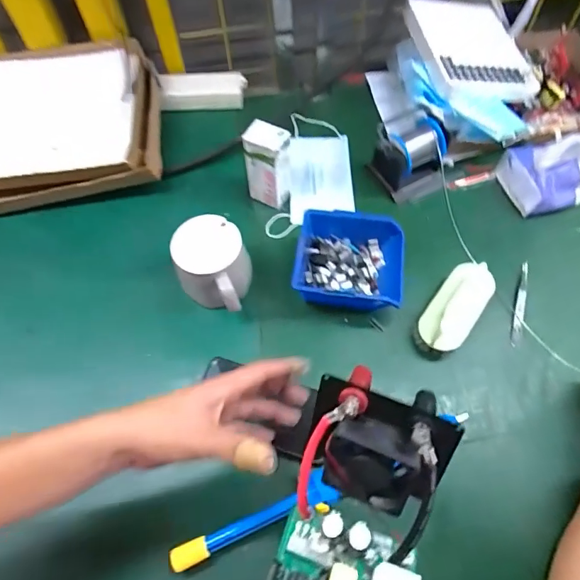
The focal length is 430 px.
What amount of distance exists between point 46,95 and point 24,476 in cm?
66.3

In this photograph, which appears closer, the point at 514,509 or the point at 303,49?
the point at 514,509

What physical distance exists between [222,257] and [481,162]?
1.429ft

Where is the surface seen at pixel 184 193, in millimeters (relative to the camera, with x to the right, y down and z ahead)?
(-166, -154, 667)

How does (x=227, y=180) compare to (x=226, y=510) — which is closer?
(x=226, y=510)

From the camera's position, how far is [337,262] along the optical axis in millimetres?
575

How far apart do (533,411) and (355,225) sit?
295mm

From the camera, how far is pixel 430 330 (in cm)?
51.3

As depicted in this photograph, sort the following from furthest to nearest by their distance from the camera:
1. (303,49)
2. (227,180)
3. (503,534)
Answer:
1. (303,49)
2. (227,180)
3. (503,534)

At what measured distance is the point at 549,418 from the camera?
487 millimetres

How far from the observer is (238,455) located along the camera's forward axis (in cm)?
31.7

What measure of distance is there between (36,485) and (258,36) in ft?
2.49

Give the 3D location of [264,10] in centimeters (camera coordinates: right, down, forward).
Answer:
(-4.3, -47.1, 70.0)

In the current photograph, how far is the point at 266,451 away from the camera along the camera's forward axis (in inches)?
12.42

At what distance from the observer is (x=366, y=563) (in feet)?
1.06

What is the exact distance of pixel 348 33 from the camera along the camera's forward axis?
2.404 feet

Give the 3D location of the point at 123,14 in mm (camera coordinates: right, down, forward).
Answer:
(-322, -535, 799)

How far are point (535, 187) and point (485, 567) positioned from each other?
1.507ft

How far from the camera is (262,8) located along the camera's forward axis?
693 mm

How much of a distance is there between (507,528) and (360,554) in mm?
217

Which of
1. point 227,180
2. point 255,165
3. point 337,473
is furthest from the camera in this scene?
point 227,180

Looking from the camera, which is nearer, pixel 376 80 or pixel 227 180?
pixel 227 180

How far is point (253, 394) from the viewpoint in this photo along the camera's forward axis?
0.41m
